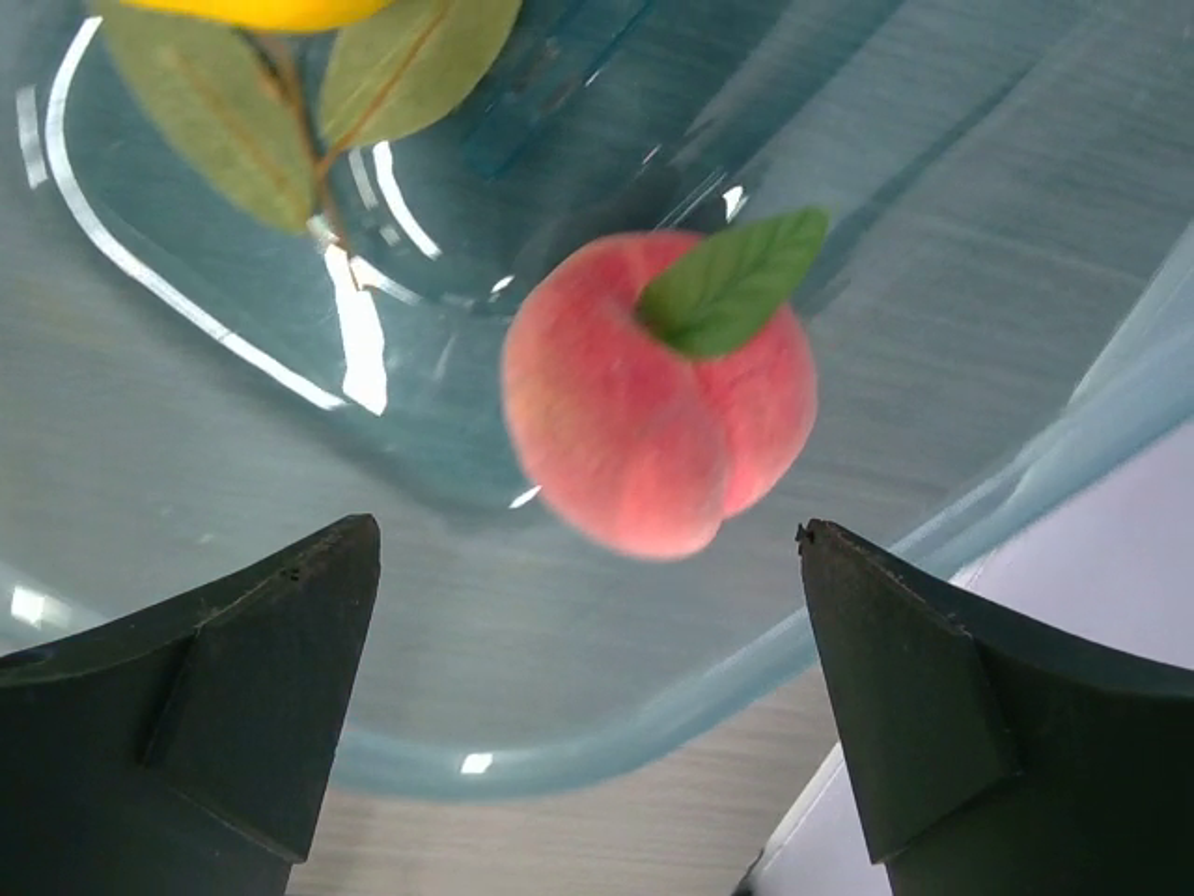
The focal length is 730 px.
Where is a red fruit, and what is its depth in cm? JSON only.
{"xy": [644, 443], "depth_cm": 15.0}
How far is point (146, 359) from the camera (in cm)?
21.0
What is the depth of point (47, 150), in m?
0.180
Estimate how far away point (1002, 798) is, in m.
0.075
